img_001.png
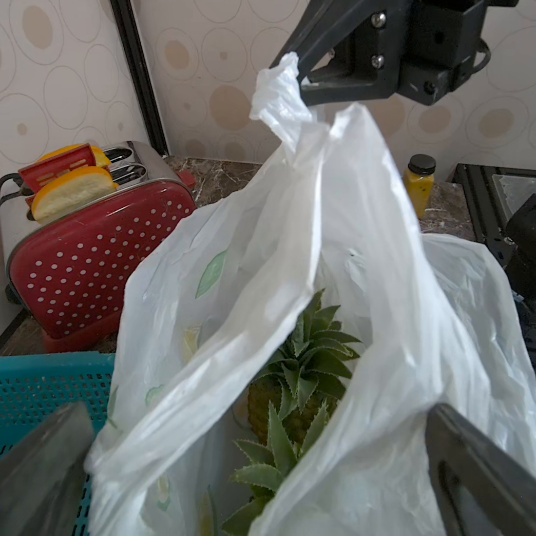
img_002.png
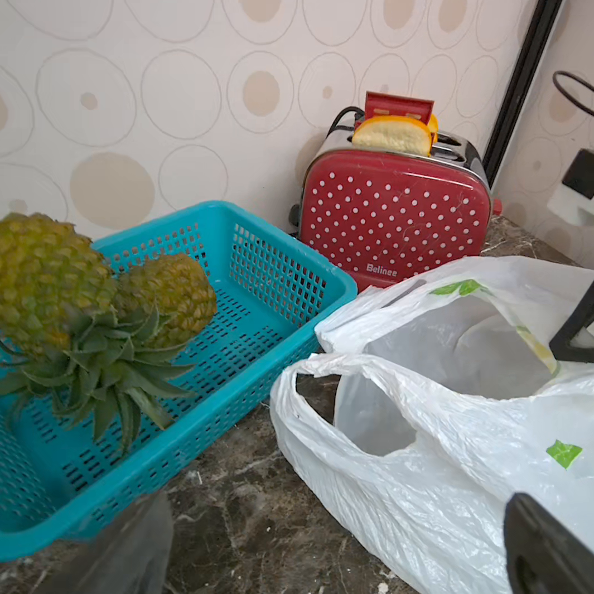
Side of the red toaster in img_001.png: left.
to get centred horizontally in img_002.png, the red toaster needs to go left.
